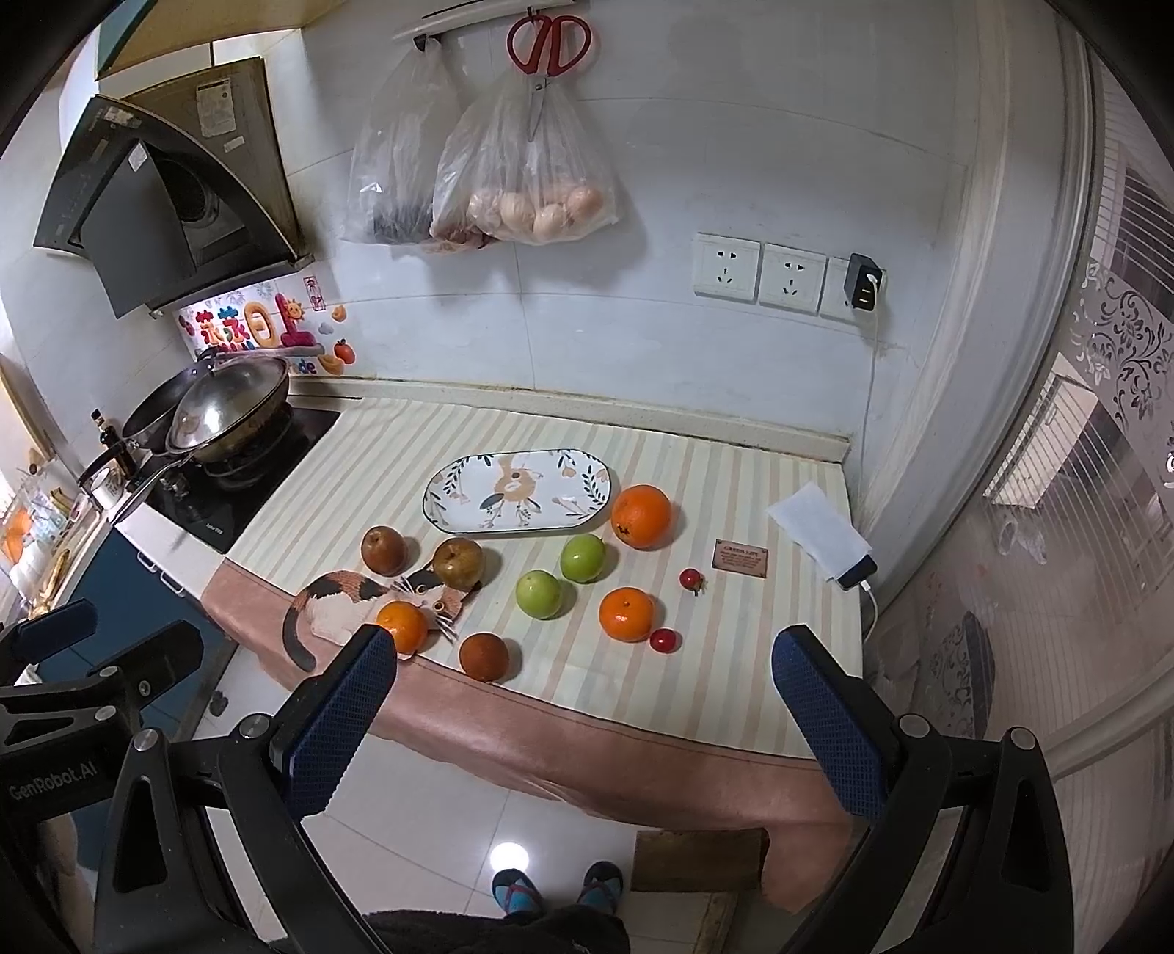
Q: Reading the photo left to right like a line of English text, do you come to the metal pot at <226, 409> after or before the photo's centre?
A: Before
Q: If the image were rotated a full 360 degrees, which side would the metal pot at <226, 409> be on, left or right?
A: Left
